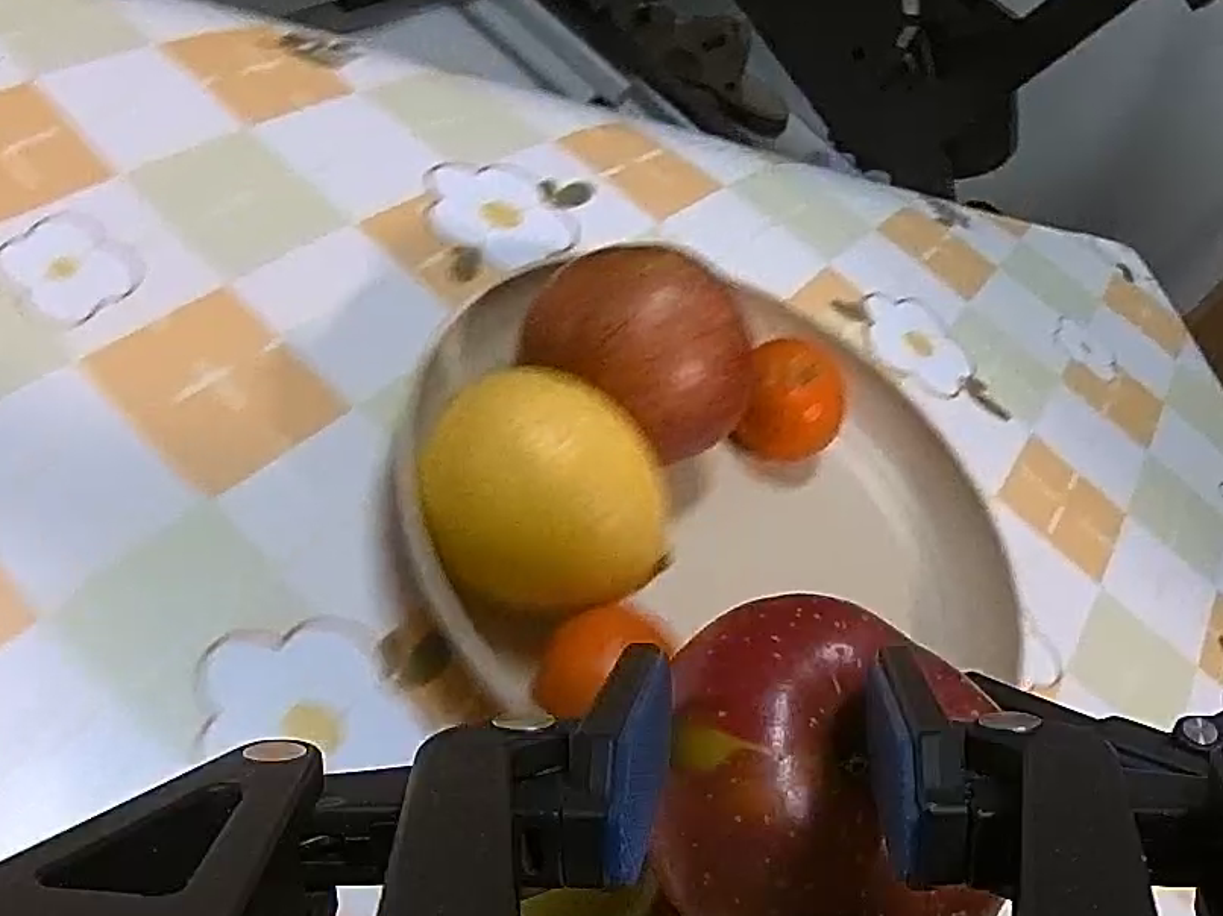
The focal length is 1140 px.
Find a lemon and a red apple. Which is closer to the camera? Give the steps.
Lemon: at (540, 486), depth ~ 25.2 cm
Red apple: at (768, 836), depth ~ 14.7 cm
Compare the depths: 14.7 < 25.2
Closer to the camera: red apple
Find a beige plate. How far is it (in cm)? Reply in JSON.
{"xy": [885, 528], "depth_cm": 37.3}
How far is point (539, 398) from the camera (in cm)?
25.9
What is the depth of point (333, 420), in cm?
29.3
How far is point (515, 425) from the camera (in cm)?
25.4
